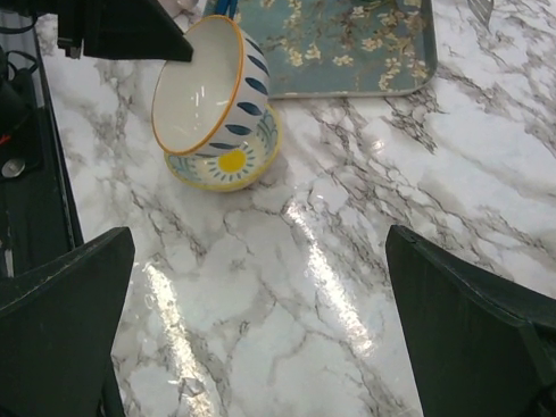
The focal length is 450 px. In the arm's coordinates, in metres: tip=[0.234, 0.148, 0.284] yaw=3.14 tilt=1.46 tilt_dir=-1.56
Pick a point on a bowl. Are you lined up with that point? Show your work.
Bowl: at (208, 105)
Going straight down, the gripper lands at: (313, 380)
Gap right in the picture: about -0.068 m
Gap up in the picture: about 0.195 m
Picture right, in the arm's axes = (cos(yaw), sin(yaw)) = (cos(3.14), sin(3.14)) = (-1.000, 0.002)
Picture up, in the arm's axes = (-sin(yaw), cos(yaw)) = (-0.002, -1.000)
Move = gap right * picture right + gap up * picture up = -0.068 * (-1.000, 0.002) + 0.195 * (-0.002, -1.000) = (0.068, -0.195) m
Goal = tip + move = (0.234, 0.148) + (0.068, -0.195) = (0.302, -0.047) m
Distance to move = sqrt(0.068^2 + (-0.195)^2) = 0.207 m
Lined up (within 0.02 m)? 0.207 >= 0.02, so no
